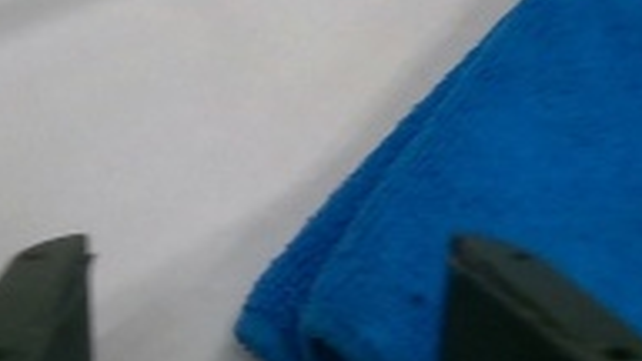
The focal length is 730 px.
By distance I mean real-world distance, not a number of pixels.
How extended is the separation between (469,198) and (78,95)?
8.5cm

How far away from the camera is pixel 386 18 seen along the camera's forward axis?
19.6 cm

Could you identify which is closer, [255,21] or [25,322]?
[25,322]

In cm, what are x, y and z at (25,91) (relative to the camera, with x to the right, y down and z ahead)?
(-6.2, -1.9, 14.6)

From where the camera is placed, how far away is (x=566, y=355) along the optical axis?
0.076 metres

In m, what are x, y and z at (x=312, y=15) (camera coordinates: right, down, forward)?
(-0.003, -0.041, 0.187)

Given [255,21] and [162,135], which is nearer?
[162,135]

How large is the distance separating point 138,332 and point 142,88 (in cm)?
5.6

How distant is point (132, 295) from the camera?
13.1 cm

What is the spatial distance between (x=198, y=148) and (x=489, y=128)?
0.067 meters

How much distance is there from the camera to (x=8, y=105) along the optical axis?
143mm

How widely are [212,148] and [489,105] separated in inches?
2.61

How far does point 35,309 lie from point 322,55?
12.0cm

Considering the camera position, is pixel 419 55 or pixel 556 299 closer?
pixel 556 299

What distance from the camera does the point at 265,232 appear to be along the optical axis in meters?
0.149

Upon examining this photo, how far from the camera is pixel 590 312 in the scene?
83mm

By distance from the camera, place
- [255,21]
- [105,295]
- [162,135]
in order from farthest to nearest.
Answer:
[255,21], [162,135], [105,295]

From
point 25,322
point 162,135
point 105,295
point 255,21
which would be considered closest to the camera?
point 25,322

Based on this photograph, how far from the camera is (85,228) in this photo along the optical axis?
13.4cm

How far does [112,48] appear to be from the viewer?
0.160m

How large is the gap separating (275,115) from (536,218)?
59 millimetres

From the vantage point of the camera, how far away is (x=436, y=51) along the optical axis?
0.196 m

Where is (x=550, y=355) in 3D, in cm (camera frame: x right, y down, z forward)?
(2.3, 1.8, 7.9)
